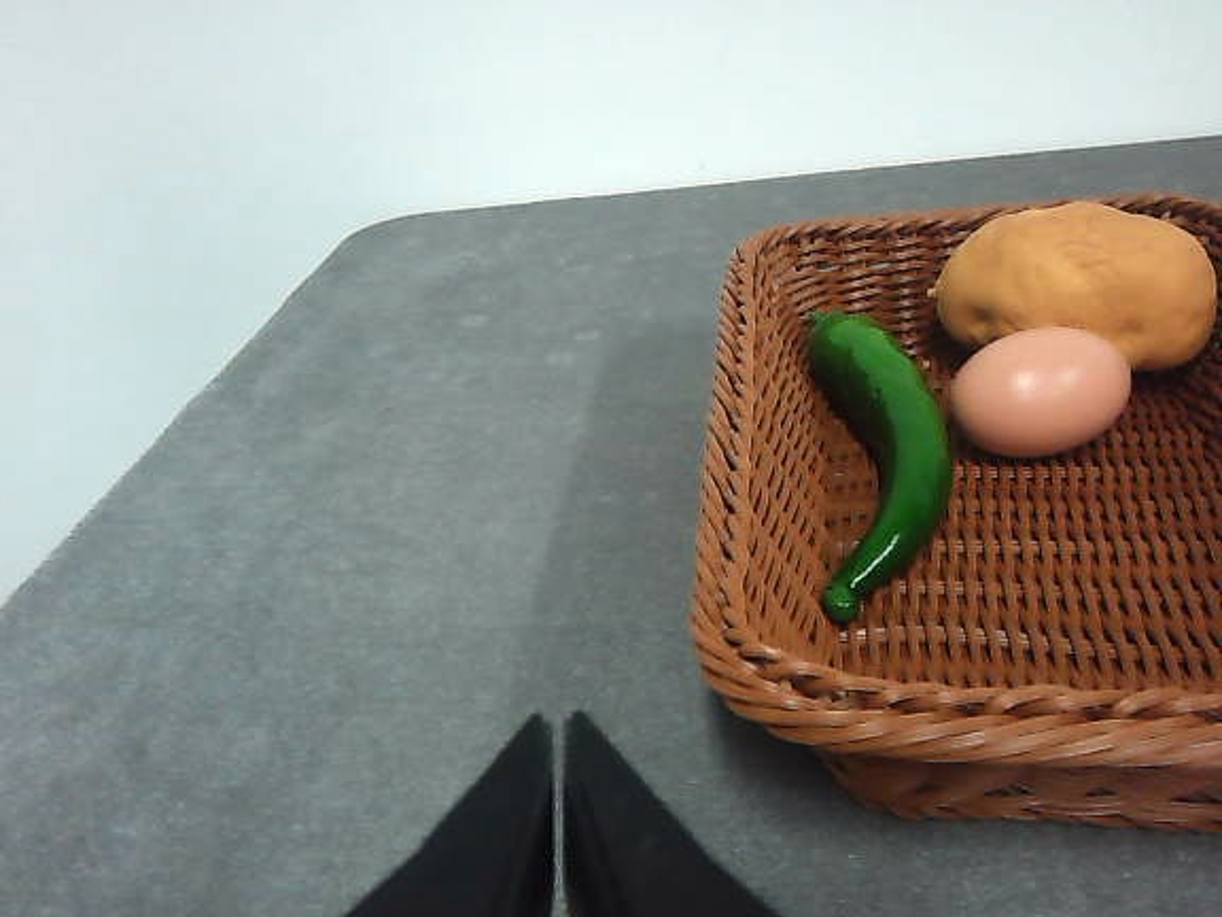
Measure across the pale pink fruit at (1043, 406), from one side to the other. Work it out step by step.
Physical size ≈ 4.3 cm
Edge pixels: (1031, 332), (1052, 456)
Apparent size = √((1052 − 1031)² + (456 − 332)²) = 126 px
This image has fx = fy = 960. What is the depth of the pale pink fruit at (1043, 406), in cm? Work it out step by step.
Depth = focal length × physical size / apparent size = 960 × 4.3 / 126 = 32.8 cm
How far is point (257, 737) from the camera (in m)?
0.294
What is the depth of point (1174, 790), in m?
0.208
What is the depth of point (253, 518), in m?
0.399
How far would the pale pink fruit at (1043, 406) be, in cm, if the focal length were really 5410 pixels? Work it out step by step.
Depth = focal length × physical size / apparent size = 5410 × 4.3 / 126 = 184.6 cm
